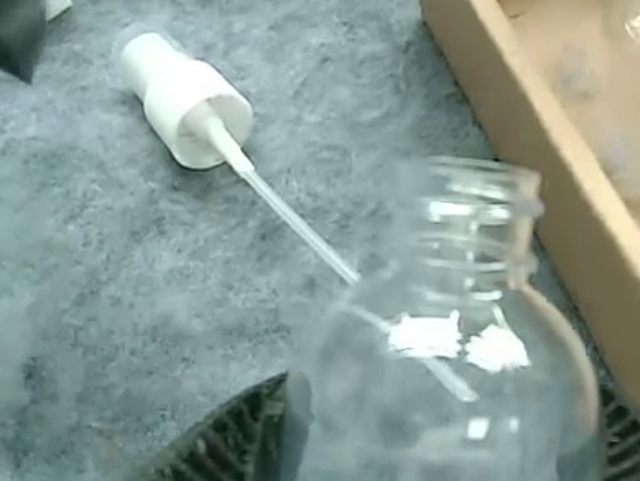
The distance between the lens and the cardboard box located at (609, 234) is 0.127 metres.
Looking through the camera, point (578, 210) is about 0.138 metres away.
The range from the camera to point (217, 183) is 0.198 metres.
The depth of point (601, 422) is 0.105 metres.
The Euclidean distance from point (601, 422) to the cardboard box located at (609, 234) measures 0.037 metres.
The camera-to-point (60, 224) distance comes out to 0.200 metres.
